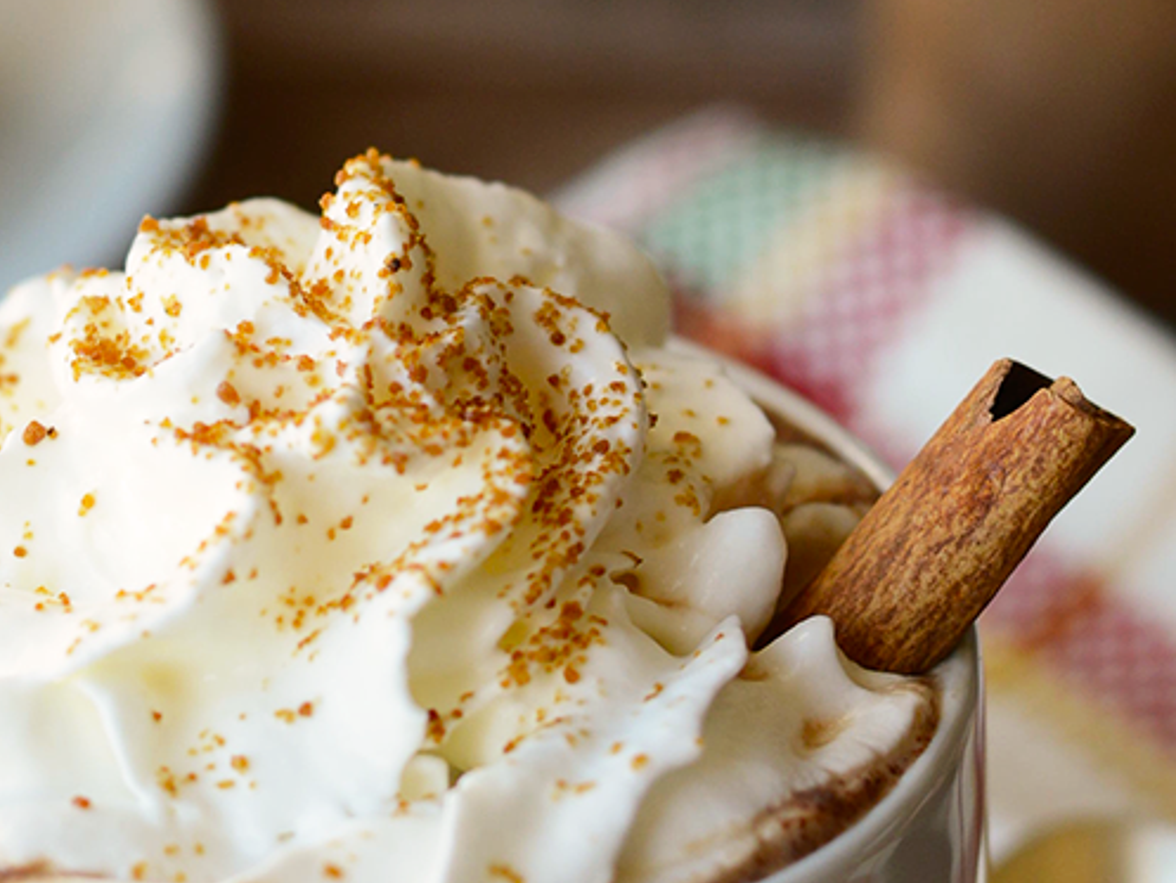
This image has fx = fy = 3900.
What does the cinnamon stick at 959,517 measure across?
0.4 inches
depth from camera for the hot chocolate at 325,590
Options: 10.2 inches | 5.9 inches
10.2 inches
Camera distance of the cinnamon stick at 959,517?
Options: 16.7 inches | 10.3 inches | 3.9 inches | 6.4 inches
10.3 inches
